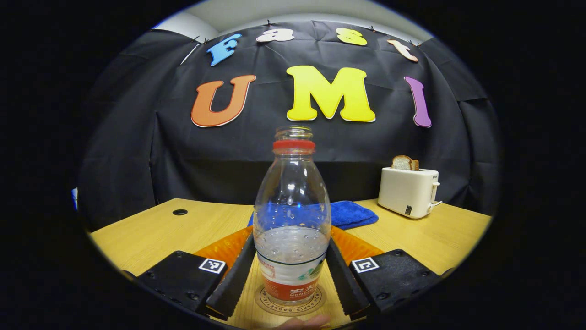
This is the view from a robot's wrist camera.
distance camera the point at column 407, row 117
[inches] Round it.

18 inches.

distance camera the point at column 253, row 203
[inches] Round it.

20 inches.

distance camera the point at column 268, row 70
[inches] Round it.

19 inches.

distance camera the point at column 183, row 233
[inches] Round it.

9 inches.

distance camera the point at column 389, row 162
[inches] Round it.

19 inches.

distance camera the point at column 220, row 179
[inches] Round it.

19 inches.

